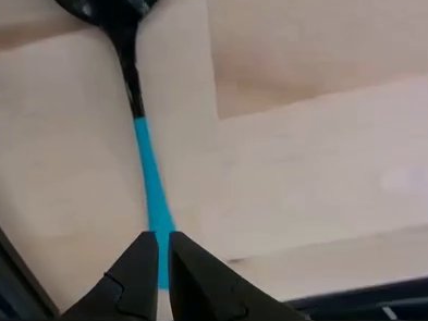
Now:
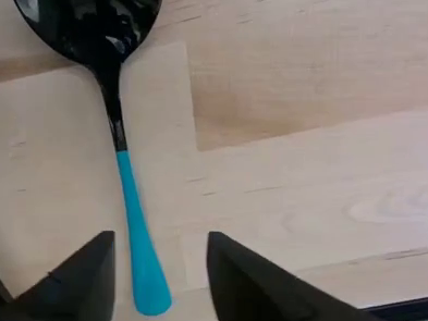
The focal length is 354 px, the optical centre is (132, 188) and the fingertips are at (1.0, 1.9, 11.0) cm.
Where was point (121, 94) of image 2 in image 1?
[139, 58]
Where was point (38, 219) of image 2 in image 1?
[53, 192]
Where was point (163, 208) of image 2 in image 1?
[182, 178]
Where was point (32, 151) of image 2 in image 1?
[44, 122]
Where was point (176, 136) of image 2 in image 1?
[197, 103]
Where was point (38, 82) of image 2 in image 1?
[51, 46]
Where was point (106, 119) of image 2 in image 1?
[122, 85]
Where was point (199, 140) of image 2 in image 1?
[220, 108]
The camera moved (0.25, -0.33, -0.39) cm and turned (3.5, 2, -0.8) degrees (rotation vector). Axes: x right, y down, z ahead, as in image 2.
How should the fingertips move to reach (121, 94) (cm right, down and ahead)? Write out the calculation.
Same point in image 1: (139, 58)
Lens distortion: small
With the camera's turn undone = (139, 58) rotated by (-3.5, -2, 0.8) degrees = (128, 82)
Disparity in y = 82 - 94 = -12 px
Pixels from centre = 82 - 188 = -106 px
Depth = (focal length · move down - pixels from centre · move ahead) / disparity = (354 · (-0.33) - (-106) · (-0.39)) / (-12) = (-116.82 - 41.34) / (-12) = -158.16 / (-12) = 13.2 cm
Right of the camera = (x - centre x) · depth / focal length = (121 - 132) · 13.2 / 354 = -0.4 cm
Down from the camera = (y - centre y) · depth / focal length = (94 - 188) · 13.2 / 354 = -3.5 cm
From the fingertips = (right, down, depth) - fingertips = (-0.4, -3.5, 13.2) - (1.0, 1.9, 11.0) = (-1.4, -5.4, 2.2) cm
Between the fingers? no
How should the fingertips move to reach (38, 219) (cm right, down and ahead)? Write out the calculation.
Same point in image 1: (53, 192)
Lens distortion: small
With the camera's turn undone = (53, 192) rotated by (-3.5, -2, 0.8) degrees = (40, 213)
Disparity in y = 213 - 219 = -6 px, too small to triangulate
Depth ≈ 17.1 cm
Right of the camera = (x - centre x) · depth / focal length = (38 - 132) · 17.1 / 354 = -4.5 cm
Down from the camera = (y - centre y) · depth / focal length = (219 - 188) · 17.1 / 354 = 1.5 cm
From the fingertips = (right, down, depth) - fingertips = (-4.5, 1.5, 17.1) - (1.0, 1.9, 11.0) = (-5.5, -0.4, 6.1) cm
Between the fingers? no
